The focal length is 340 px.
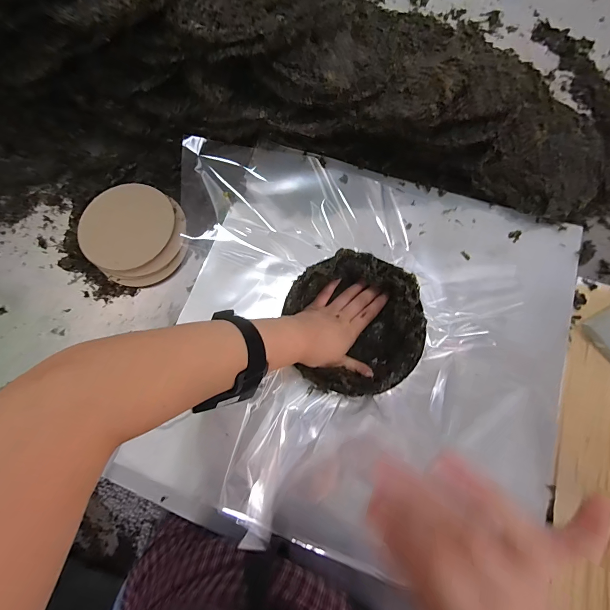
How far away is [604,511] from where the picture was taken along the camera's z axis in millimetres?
384

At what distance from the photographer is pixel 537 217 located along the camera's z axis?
1.607ft

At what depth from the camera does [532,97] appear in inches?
17.96

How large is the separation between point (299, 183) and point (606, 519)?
0.565 m

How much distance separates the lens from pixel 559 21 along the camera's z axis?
0.596 metres

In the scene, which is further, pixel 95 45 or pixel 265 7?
pixel 95 45

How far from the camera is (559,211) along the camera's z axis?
0.476m

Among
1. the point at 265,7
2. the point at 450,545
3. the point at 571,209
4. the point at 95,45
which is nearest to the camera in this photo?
the point at 450,545

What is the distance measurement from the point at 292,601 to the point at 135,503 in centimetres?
95.9

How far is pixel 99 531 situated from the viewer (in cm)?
103.8

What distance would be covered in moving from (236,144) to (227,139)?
0.017m

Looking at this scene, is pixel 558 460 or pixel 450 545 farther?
pixel 558 460

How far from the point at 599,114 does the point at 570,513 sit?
1.939ft

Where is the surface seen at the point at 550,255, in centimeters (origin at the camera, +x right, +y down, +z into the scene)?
(34.6, -7.2, 48.0)

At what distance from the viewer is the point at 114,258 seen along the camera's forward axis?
0.481 meters

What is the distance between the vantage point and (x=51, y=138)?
1.793 feet

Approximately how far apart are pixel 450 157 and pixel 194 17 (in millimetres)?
372

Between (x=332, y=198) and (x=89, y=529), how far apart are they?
48.82 inches

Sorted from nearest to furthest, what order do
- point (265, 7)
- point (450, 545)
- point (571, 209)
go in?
1. point (450, 545)
2. point (265, 7)
3. point (571, 209)

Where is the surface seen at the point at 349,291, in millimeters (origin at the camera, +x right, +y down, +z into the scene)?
(59, -19, 450)

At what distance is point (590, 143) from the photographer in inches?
19.60

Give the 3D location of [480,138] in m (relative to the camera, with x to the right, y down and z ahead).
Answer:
(0.234, -0.224, 0.444)

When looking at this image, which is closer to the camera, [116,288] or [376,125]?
[376,125]
